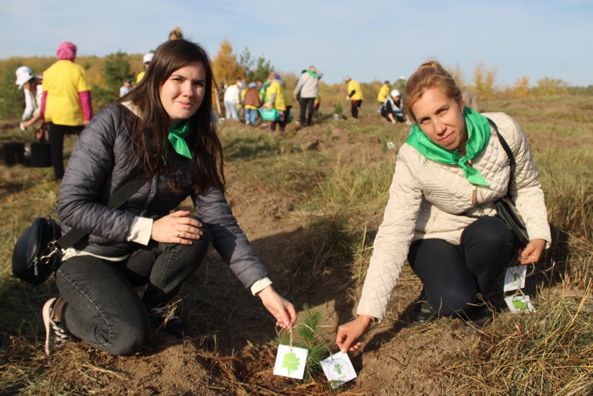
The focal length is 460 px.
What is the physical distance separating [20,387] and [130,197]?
0.89 meters

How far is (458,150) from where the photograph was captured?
219 centimetres

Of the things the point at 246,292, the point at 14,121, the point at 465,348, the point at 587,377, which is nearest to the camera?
the point at 587,377

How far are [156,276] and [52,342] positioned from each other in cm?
55

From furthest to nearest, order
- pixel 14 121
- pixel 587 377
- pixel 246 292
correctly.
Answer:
pixel 14 121, pixel 246 292, pixel 587 377

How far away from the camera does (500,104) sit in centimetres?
1756

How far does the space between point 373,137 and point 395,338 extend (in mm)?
6616

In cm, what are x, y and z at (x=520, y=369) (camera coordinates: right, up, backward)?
(86, -66, -179)

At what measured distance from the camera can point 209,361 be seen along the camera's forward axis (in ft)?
6.91

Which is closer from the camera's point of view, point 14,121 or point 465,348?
point 465,348

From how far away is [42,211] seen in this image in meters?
4.57

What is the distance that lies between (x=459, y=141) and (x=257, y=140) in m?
6.80

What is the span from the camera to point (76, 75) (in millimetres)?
5379

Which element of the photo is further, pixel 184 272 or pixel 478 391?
pixel 184 272

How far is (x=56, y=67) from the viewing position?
5.38 meters

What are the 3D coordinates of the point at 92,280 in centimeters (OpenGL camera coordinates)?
(-89, -36, -203)

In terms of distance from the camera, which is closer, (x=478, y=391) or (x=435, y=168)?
(x=478, y=391)

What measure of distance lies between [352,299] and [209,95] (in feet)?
4.82

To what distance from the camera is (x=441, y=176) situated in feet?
7.16

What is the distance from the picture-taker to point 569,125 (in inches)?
407

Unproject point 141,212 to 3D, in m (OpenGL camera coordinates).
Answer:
(-0.73, -0.07, -2.19)

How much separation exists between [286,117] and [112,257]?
32.3 feet

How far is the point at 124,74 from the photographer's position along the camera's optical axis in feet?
52.3
